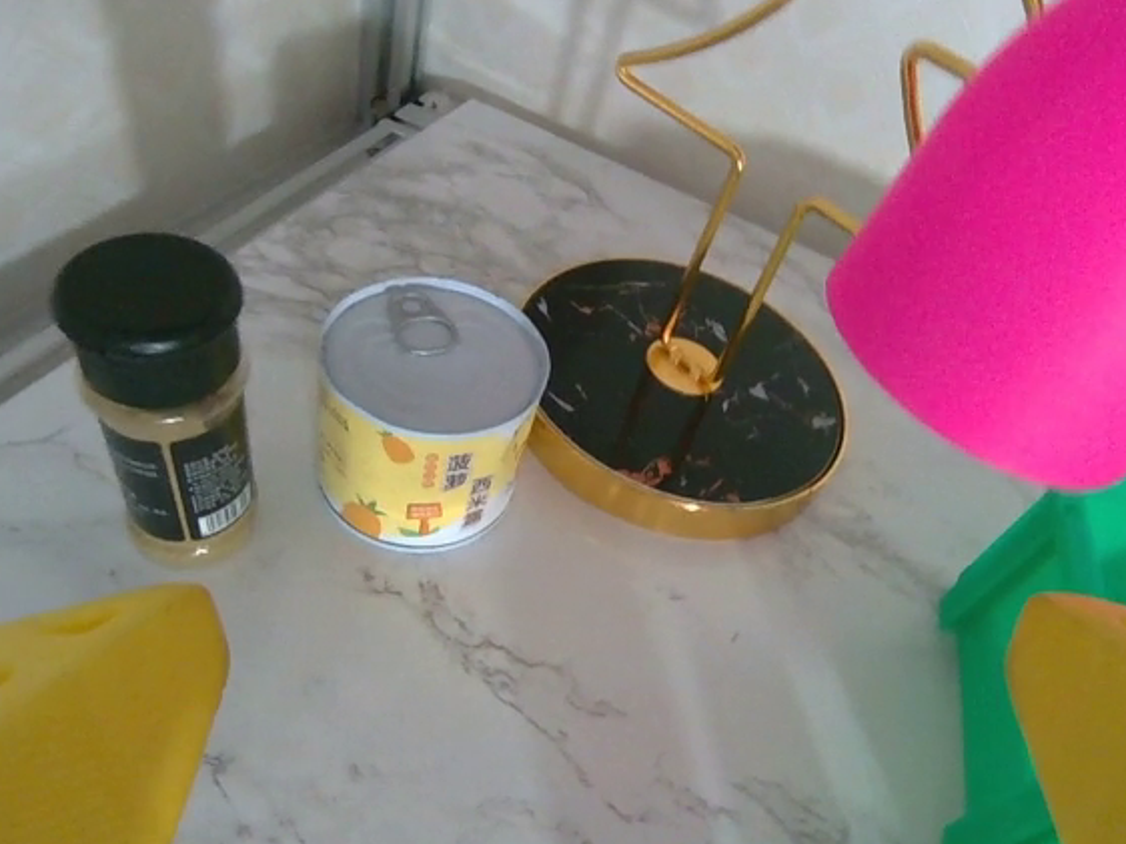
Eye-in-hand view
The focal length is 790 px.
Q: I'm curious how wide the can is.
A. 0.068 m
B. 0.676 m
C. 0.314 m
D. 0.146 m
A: A.
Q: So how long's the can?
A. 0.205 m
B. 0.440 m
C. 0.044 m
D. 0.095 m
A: D.
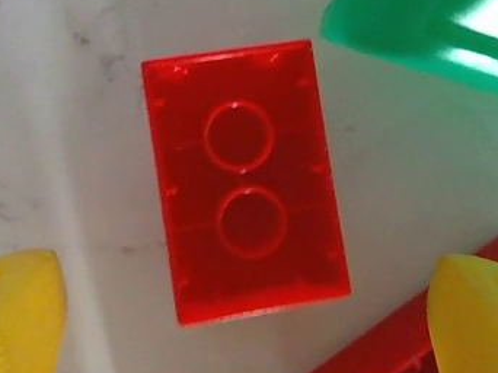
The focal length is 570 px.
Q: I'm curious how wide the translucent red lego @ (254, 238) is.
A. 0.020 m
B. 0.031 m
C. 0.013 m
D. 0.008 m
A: B.
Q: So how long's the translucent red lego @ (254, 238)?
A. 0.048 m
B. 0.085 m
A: A.
